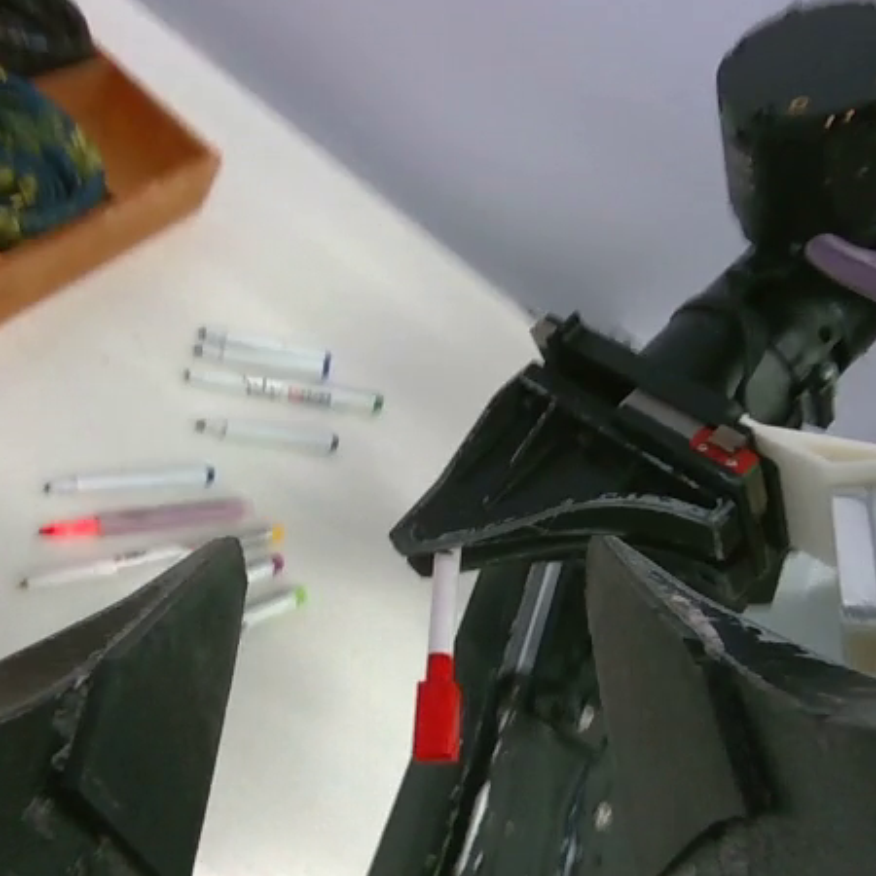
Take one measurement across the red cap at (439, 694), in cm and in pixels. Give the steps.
True size ≈ 3.2 cm
Opposite edges: (436, 762), (441, 655)
Size in pixels = √((441 − 436)² + (762 − 655)²) = 107 px
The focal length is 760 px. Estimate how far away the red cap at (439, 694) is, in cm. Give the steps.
Depth = focal length × true size / size in pixels = 760 × 3.2 / 107 = 22.7 cm
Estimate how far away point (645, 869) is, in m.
0.107
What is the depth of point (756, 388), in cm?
24.7
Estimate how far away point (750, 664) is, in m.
0.084
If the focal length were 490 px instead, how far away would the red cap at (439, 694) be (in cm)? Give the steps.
Depth = focal length × true size / size in pixels = 490 × 3.2 / 107 = 14.7 cm
